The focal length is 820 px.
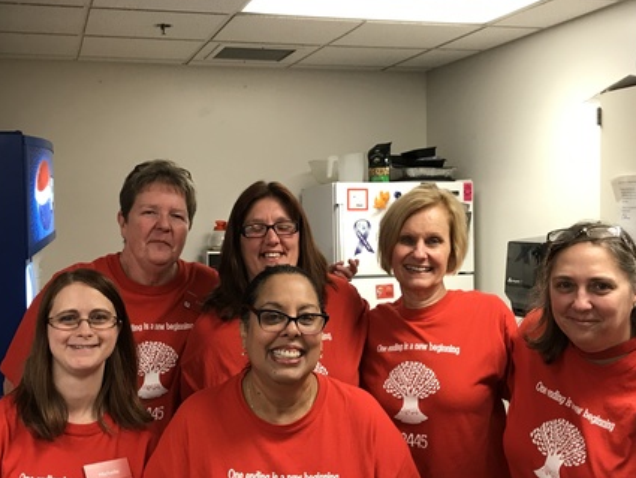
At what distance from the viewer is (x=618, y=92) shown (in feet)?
10.7

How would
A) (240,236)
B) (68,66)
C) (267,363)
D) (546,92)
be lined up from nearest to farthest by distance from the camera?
(267,363) < (240,236) < (546,92) < (68,66)

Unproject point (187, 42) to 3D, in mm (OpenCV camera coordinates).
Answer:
(-700, -1051, 4400)

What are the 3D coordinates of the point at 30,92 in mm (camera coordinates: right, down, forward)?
(-1730, -881, 4911)

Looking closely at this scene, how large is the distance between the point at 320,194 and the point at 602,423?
347cm

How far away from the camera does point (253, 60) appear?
4977 millimetres

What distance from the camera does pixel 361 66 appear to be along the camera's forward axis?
5.30 metres

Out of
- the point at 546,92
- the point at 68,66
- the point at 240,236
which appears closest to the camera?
the point at 240,236

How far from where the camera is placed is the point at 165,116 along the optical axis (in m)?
5.15

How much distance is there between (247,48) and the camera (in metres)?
4.60

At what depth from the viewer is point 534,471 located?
1645 millimetres

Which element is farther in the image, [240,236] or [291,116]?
[291,116]

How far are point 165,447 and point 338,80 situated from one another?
420 cm

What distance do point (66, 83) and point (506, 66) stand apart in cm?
261

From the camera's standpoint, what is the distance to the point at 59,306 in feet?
5.45

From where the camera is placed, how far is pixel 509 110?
15.0 ft

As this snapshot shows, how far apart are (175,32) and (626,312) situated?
3103 millimetres

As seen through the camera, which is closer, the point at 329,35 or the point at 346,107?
the point at 329,35

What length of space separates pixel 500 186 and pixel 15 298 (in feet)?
9.52

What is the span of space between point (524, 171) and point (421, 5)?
3.93ft

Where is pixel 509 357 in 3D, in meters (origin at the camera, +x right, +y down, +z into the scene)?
(0.45, 0.28, 1.90)

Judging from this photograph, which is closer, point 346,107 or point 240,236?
point 240,236

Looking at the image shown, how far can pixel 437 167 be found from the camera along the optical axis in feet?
16.5
